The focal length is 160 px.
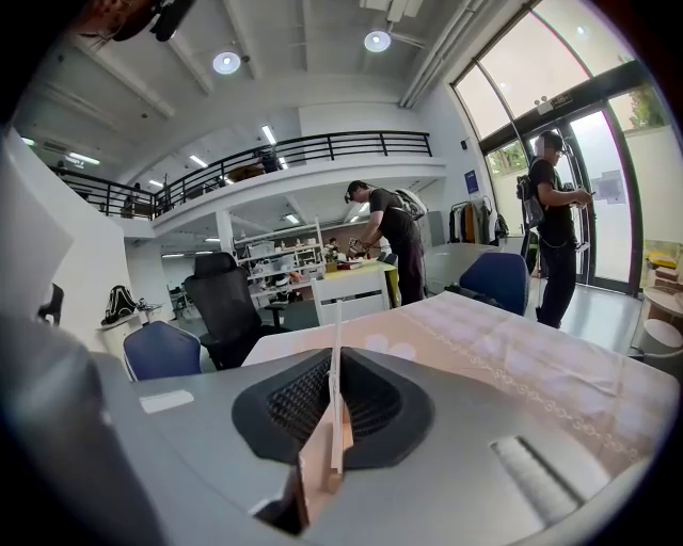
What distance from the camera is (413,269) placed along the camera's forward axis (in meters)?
1.529

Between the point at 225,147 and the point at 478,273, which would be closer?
the point at 478,273

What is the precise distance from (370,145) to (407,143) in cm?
101.9

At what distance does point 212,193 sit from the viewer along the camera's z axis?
108.75 inches

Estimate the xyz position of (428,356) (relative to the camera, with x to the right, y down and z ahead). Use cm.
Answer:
(17.7, 17.6, 27.6)

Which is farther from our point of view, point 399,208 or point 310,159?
point 310,159

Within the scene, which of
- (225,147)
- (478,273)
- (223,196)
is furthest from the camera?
(225,147)

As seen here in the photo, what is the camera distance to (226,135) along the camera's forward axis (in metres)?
3.573

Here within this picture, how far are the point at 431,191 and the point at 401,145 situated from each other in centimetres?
149.3

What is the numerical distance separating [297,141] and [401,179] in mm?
2602

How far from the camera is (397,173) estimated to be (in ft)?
10.275

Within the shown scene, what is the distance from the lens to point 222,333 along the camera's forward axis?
100.3cm

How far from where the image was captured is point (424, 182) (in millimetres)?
3890

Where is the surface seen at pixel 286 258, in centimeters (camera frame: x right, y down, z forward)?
(-121.1, -23.9, 353.4)

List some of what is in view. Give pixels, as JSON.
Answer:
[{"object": "card", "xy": [336, 319]}]

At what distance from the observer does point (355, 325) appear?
0.473 meters

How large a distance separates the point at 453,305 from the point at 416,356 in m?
0.270

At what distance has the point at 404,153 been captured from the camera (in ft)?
10.938
